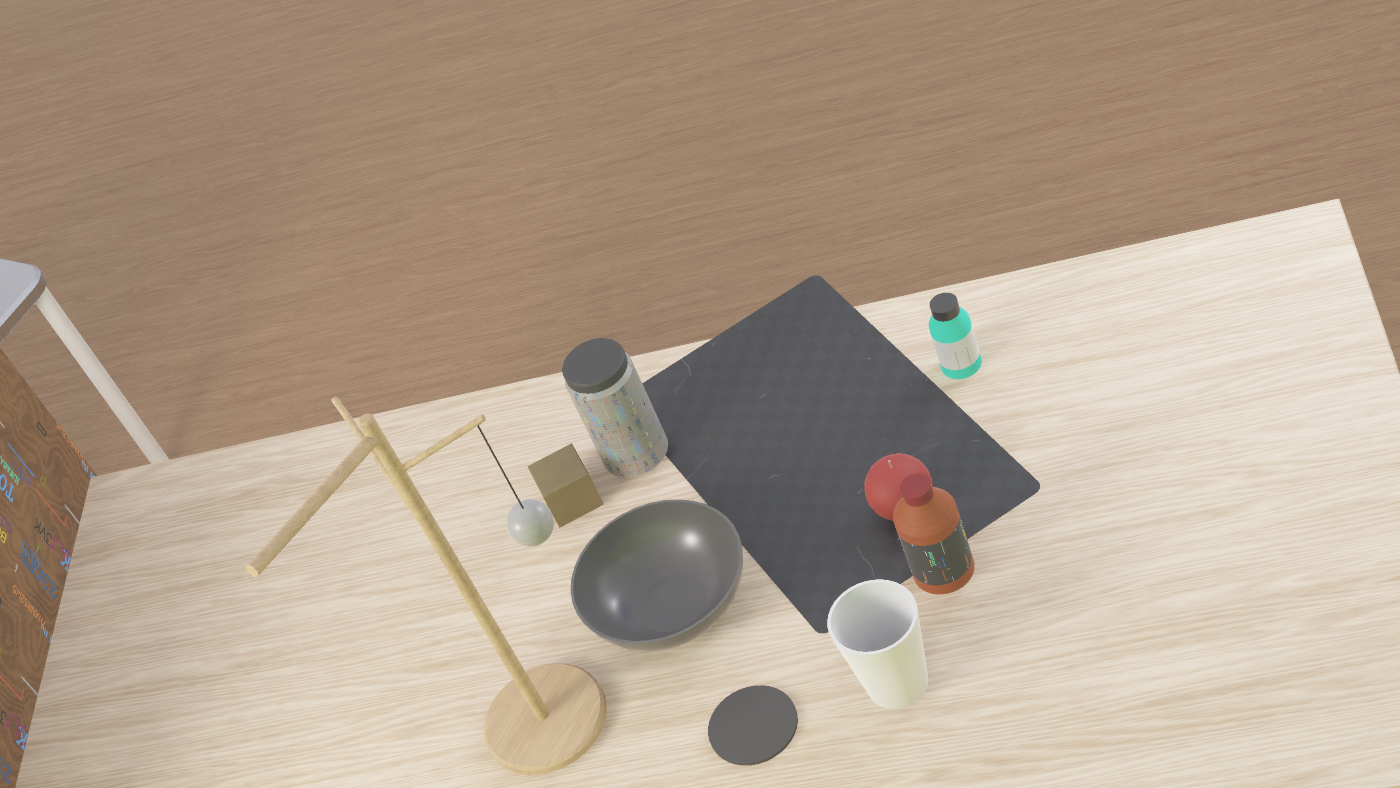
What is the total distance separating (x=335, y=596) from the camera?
231.3 cm

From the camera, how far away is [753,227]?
352.7 cm

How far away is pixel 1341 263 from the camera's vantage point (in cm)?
221.7

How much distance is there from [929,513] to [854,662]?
0.166 meters

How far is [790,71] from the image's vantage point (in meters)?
3.782

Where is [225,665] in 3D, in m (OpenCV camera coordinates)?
(-0.513, 0.293, 2.291)

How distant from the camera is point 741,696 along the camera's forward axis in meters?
2.058

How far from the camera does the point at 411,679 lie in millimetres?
2201

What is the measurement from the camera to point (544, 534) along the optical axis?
6.177ft

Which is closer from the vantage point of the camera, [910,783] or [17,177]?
[910,783]

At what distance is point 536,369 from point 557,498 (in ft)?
3.950

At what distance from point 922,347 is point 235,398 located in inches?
65.60

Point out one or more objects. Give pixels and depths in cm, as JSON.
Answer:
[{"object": "coaster", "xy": [752, 725], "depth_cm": 203.1}, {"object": "bottle", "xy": [953, 337], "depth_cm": 221.7}]

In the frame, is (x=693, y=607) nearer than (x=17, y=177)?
Yes

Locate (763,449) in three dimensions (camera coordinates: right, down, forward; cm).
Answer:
(6.8, 6.0, 227.6)

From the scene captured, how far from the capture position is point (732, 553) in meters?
2.146

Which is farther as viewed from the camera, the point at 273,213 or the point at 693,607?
the point at 273,213

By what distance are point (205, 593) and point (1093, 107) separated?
177.6 centimetres
